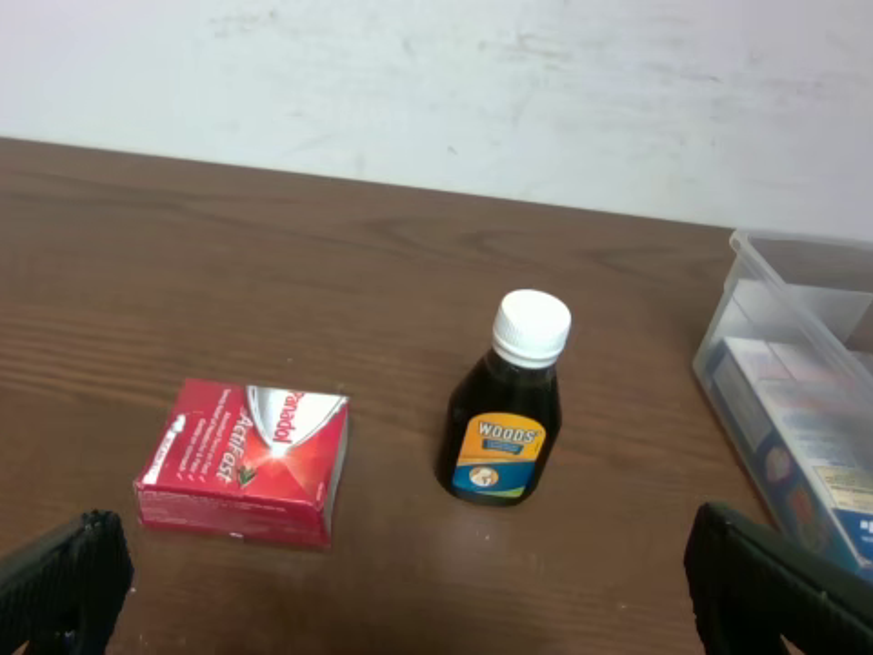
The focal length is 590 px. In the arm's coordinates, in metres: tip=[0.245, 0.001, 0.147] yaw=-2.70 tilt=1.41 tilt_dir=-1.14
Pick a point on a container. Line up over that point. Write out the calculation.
Container: pixel (832, 364)
Going straight down, the gripper lands: below the picture
Gap right in the picture ~ 0.217 m
Gap up in the picture ~ 0.159 m
Picture right, in the arm's axes = (cos(yaw), sin(yaw)) = (cos(-2.70), sin(-2.70)) = (-0.904, -0.427)
Picture up, in the arm's axes = (-sin(yaw), cos(yaw)) = (0.427, -0.904)
Move = gap right * picture right + gap up * picture up = 0.217 * (-0.904, -0.427) + 0.159 * (0.427, -0.904) = (-0.128, -0.236) m
New position = tip + move = (0.245, 0.001) + (-0.128, -0.236) = (0.117, -0.235) m
Distance to move = sqrt((-0.128)**2 + (-0.236)**2) = 0.268 m
Already lined up (within 0.02 m)? 0.268 >= 0.02, so no
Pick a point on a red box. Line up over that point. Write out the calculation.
Red box: pixel (240, 473)
Going straight down, the gripper lands: below the picture
Gap right in the picture ~ -0.052 m
Gap up in the picture ~ 0.116 m
Picture right, in the arm's axes = (cos(yaw), sin(yaw)) = (cos(-2.70), sin(-2.70)) = (-0.904, -0.427)
Picture up, in the arm's axes = (-sin(yaw), cos(yaw)) = (0.427, -0.904)
Move = gap right * picture right + gap up * picture up = -0.052 * (-0.904, -0.427) + 0.116 * (0.427, -0.904) = (0.097, -0.083) m
New position = tip + move = (0.245, 0.001) + (0.097, -0.083) = (0.342, -0.082) m
Distance to move = sqrt(0.097**2 + (-0.083)**2) = 0.128 m
Already lined up (within 0.02 m)? 0.128 >= 0.02, so no
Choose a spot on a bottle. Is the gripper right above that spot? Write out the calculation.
Bottle: pixel (504, 419)
Going straight down, the gripper lands: below the picture
Gap right in the picture ~ 0.061 m
Gap up in the picture ~ 0.133 m
Picture right, in the arm's axes = (cos(yaw), sin(yaw)) = (cos(-2.70), sin(-2.70)) = (-0.904, -0.427)
Picture up, in the arm's axes = (-sin(yaw), cos(yaw)) = (0.427, -0.904)
Move = gap right * picture right + gap up * picture up = 0.061 * (-0.904, -0.427) + 0.133 * (0.427, -0.904) = (0.002, -0.146) m
New position = tip + move = (0.245, 0.001) + (0.002, -0.146) = (0.247, -0.145) m
Distance to move = sqrt(0.002**2 + (-0.146)**2) = 0.146 m
Lined up (within 0.02 m)? 0.146 >= 0.02, so no
